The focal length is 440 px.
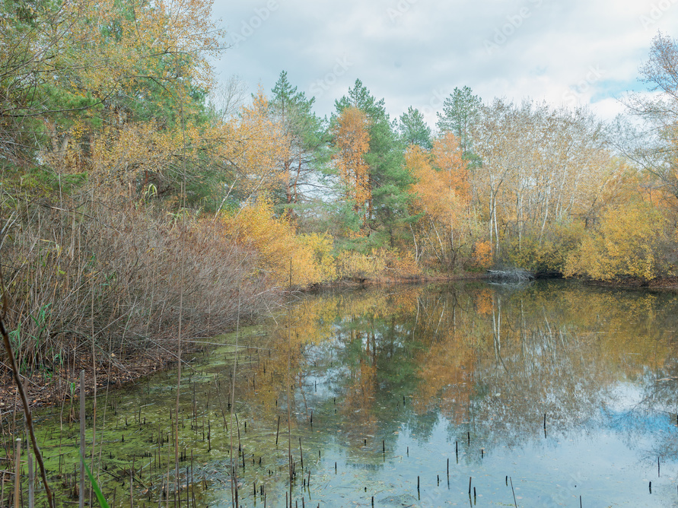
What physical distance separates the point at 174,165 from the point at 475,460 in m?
9.76

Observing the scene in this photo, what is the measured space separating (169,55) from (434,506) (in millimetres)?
12773

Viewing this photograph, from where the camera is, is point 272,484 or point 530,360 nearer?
point 272,484

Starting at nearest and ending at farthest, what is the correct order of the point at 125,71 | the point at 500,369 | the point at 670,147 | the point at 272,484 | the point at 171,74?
the point at 272,484 → the point at 500,369 → the point at 125,71 → the point at 171,74 → the point at 670,147

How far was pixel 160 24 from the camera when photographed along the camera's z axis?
1243cm

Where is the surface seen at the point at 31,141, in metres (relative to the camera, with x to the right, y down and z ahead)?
(-4.51, -1.65, 6.63)

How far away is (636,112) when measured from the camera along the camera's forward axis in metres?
17.6

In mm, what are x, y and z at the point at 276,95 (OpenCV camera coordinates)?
(-3479, -8882, 24837)

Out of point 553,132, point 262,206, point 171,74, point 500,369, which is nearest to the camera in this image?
point 500,369

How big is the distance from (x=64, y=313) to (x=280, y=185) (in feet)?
60.7

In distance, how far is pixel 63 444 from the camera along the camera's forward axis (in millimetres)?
4381

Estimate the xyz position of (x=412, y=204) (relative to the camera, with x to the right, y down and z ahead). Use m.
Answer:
(4.67, -3.10, 27.76)

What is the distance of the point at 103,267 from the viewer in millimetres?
5942

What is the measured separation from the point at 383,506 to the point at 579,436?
262cm

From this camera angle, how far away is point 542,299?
54.0ft

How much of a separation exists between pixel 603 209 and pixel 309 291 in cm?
1605

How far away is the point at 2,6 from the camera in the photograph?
6531mm

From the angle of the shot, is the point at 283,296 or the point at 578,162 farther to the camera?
the point at 578,162

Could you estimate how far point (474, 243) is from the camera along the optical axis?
26.6m

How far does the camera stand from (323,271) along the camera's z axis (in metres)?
23.3

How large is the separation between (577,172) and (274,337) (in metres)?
21.5

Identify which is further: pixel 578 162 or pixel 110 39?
pixel 578 162

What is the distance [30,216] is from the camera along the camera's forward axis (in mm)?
5217
